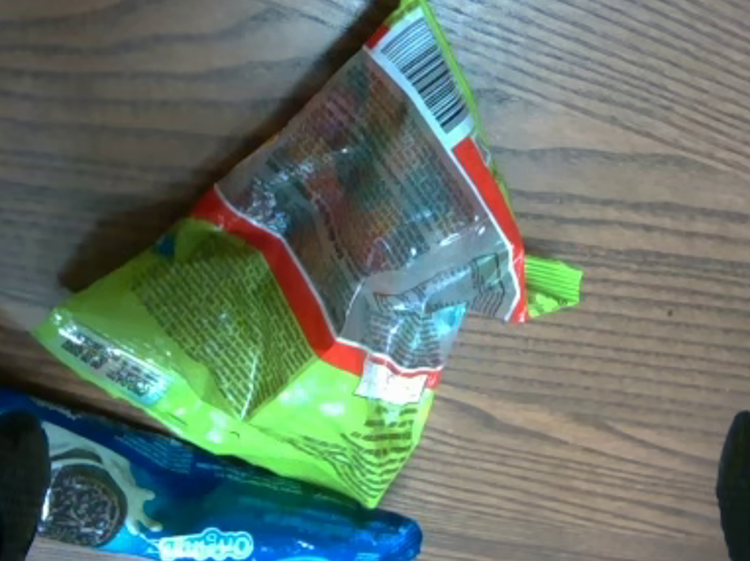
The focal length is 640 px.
For the gripper to line up with the packet located at <146, 497>, what vertical move in the tool frame is needed? A rough figure will do.
Answer:
0.11 m down
Tell me whether the snack bag located at <267, 330> is left or right of the end effector.
Answer:
Left
How far forward, along the gripper's axis, is the snack bag located at <267, 330> from the tips of the jaws? A rough figure will do.
Answer:
0.09 m
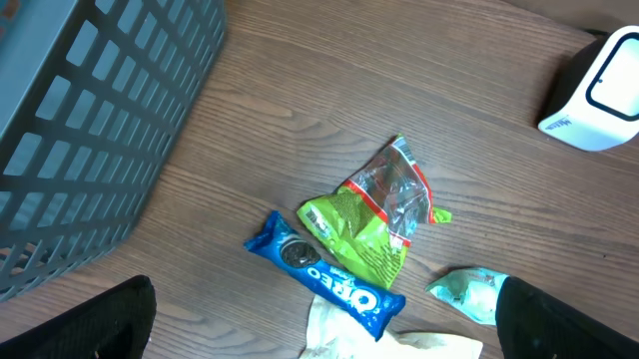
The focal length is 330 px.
For the gripper to line up with the blue Oreo pack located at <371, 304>, what vertical move in the tool frame is needed? A rough figure will do.
Answer:
0.22 m down
Tell me whether the barcode located at <400, 144> is left or right of the end effector.
Answer:
Right
How far forward, along the gripper's axis, is the barcode located at <400, 144> from the tips of the jaws? A rough figure will do.
Answer:
0.31 m
